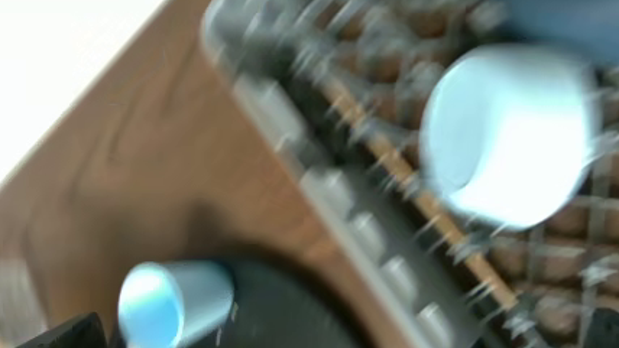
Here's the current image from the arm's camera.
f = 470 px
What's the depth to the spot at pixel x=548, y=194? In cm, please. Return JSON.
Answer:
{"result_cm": 24.9}
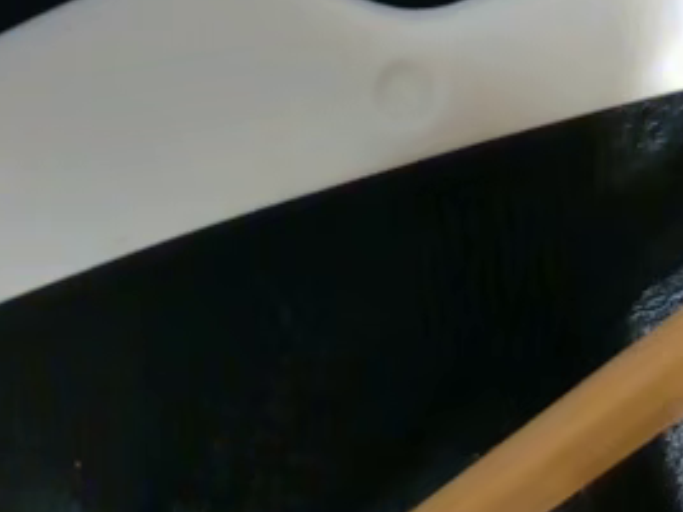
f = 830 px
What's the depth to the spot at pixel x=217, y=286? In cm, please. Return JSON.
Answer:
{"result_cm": 8.6}
